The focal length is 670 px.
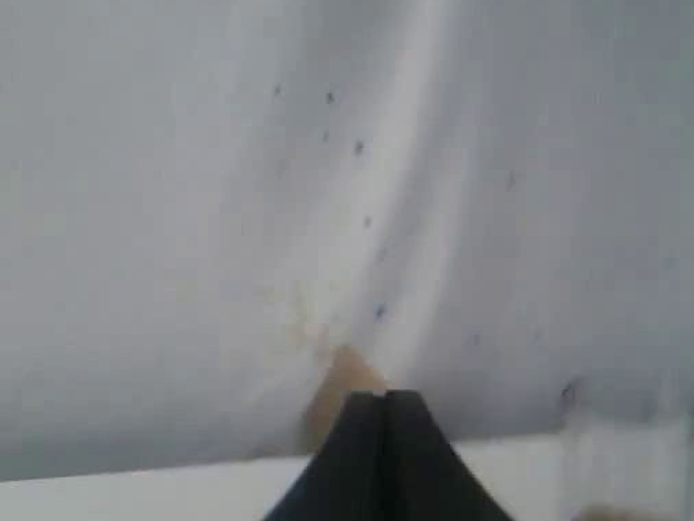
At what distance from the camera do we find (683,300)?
775mm

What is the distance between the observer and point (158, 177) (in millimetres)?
764

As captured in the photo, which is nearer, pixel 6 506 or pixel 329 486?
pixel 329 486

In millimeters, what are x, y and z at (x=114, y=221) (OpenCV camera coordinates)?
(-261, -44, 773)

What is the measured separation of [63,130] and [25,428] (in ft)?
1.132

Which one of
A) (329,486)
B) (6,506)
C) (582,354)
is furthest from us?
(582,354)

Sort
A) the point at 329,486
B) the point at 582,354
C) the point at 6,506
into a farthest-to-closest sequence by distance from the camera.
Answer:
the point at 582,354 → the point at 6,506 → the point at 329,486

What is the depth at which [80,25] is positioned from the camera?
739mm

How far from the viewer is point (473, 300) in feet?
2.543

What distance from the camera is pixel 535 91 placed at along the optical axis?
2.406 feet

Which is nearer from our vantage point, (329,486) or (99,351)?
(329,486)

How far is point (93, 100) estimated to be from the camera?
75.1 centimetres

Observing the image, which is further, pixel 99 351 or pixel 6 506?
pixel 99 351

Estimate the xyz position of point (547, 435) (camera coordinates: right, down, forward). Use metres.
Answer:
(0.225, 0.195, 0.754)

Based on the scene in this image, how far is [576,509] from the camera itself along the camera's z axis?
458 millimetres

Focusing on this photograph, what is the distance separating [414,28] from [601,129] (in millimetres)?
234

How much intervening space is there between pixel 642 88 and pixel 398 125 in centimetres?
27.1

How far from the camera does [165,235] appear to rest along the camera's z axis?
0.775 m

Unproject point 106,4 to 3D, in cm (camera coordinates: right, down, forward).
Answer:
(-25.7, -27.4, 73.4)

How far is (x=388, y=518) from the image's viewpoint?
0.325ft

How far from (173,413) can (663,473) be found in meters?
0.557

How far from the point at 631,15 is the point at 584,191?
193mm

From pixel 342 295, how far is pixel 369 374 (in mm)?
99
